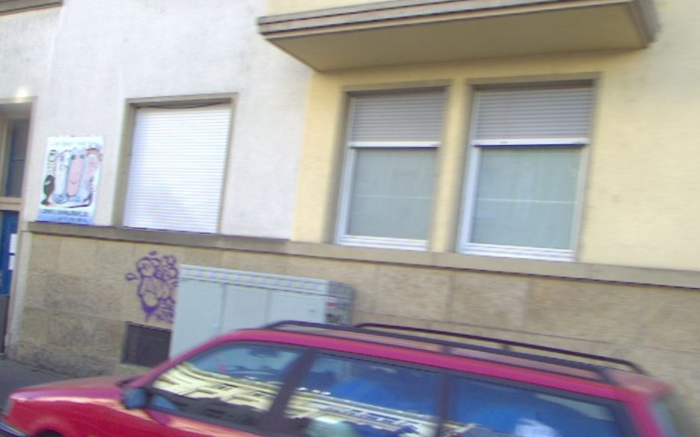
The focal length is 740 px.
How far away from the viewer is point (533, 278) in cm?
687

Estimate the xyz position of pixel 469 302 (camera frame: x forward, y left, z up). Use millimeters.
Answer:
(7144, -1160, -799)

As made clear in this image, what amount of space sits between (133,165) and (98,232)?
3.24 ft

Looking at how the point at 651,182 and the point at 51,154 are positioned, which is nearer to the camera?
the point at 651,182

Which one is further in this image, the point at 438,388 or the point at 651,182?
the point at 651,182

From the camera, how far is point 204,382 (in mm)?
3969

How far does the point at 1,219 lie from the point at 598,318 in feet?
31.5

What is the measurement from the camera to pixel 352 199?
8331mm

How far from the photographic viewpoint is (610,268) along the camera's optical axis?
6523mm

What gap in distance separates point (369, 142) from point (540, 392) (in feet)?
17.8

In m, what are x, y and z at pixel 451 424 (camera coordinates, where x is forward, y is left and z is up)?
(3.20, -0.45, -0.88)

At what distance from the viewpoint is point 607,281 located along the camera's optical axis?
6.50 m

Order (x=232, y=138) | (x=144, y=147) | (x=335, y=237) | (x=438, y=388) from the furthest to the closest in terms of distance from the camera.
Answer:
(x=144, y=147)
(x=232, y=138)
(x=335, y=237)
(x=438, y=388)

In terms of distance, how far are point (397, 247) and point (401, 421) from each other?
4597mm

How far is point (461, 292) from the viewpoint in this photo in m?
7.19

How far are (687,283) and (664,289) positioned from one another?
20cm

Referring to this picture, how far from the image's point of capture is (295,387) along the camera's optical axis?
11.6ft

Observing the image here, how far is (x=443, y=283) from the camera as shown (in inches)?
288

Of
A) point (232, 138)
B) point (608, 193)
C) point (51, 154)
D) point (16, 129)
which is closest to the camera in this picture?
point (608, 193)

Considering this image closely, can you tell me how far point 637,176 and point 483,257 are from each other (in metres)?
1.52

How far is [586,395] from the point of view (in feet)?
10.1

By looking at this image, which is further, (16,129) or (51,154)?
(16,129)

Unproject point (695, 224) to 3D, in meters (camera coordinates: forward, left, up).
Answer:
(6.31, -2.92, -0.06)
